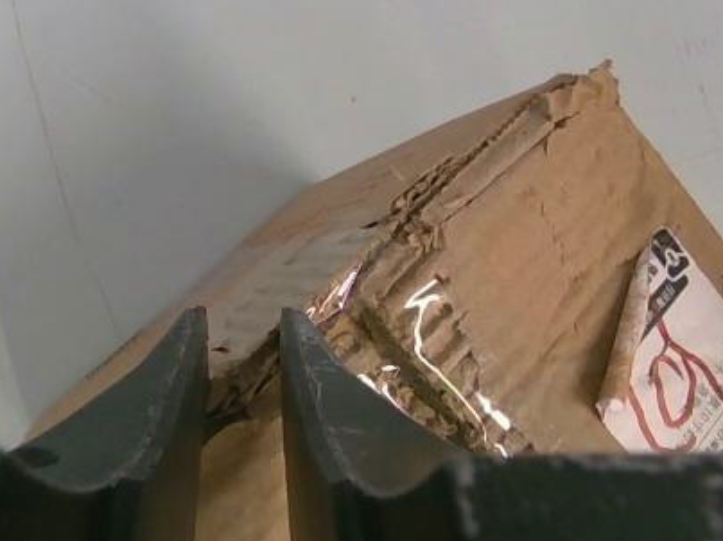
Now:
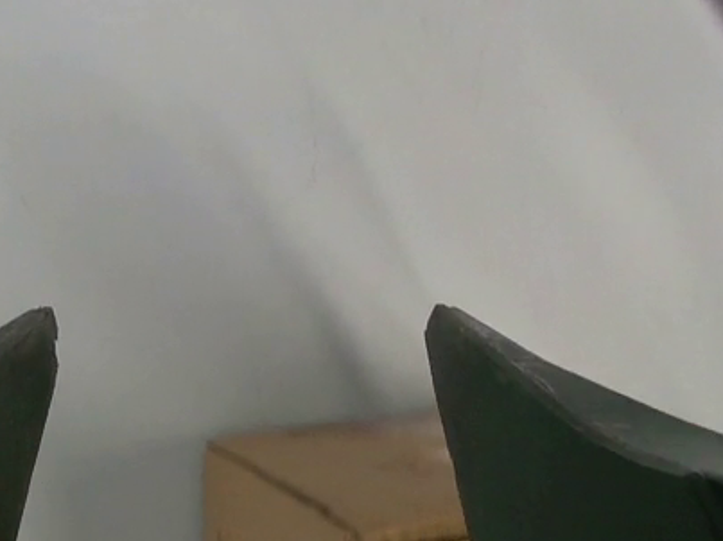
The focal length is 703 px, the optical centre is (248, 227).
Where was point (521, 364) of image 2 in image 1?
on the gripper
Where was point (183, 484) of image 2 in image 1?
hidden
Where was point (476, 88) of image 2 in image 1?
out of view
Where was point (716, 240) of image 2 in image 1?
out of view
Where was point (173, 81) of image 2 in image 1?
[516, 53]
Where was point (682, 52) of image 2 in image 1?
out of view
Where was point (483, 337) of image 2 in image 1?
on the gripper
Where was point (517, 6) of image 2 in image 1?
out of view
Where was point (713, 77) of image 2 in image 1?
out of view
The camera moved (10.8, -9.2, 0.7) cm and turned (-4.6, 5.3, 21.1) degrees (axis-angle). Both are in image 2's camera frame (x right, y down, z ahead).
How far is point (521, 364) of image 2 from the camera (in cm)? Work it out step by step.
In image 1: it moves with the camera, so can't triangulate
Depth ~ 10.8 cm
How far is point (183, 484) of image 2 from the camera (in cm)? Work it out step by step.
In image 1: hidden, so can't triangulate
Depth ~ 36.1 cm
